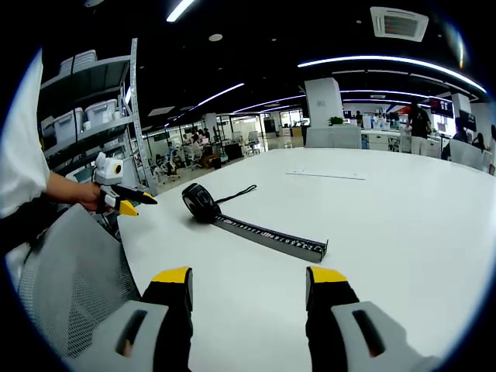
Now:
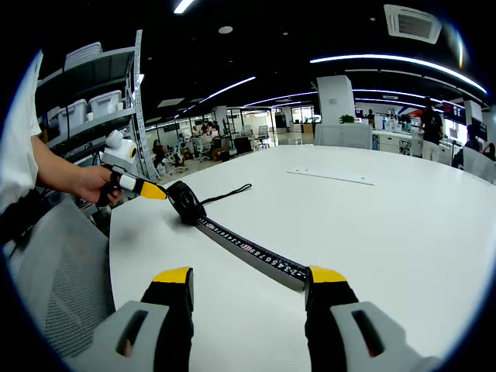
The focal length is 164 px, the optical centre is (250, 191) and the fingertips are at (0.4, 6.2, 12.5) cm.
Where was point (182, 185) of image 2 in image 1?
[198, 186]
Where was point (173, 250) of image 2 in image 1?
[192, 247]
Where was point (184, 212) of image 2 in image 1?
[200, 212]
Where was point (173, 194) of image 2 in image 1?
[189, 195]
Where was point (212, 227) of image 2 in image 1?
[230, 222]
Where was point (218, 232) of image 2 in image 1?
[238, 226]
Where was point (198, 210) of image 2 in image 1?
[214, 209]
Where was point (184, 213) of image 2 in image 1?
[199, 213]
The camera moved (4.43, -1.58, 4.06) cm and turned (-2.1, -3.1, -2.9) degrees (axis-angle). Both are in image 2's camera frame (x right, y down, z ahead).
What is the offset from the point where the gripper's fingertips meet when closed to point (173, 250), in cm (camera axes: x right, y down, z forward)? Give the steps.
Match in image 1: (192, 247)
Lens distortion: too large to triangulate
Estimated depth ≈ 25.3 cm
Right of the camera ≈ -13.6 cm
Down from the camera ≈ 10.5 cm
Offset = (right, down, depth) − fingertips = (-13.6, 10.5, 25.3) − (0.4, 6.2, 12.5) = (-14.0, 4.3, 12.8) cm
Between the fingers? no
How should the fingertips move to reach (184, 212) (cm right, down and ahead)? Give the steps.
Match in image 1: (200, 212)
Lens distortion: too large to triangulate
Estimated depth ≈ 31.9 cm
Right of the camera ≈ -13.9 cm
Down from the camera ≈ 4.5 cm
Offset = (right, down, depth) − fingertips = (-13.9, 4.5, 31.9) − (0.4, 6.2, 12.5) = (-14.3, -1.7, 19.4) cm
Between the fingers? no
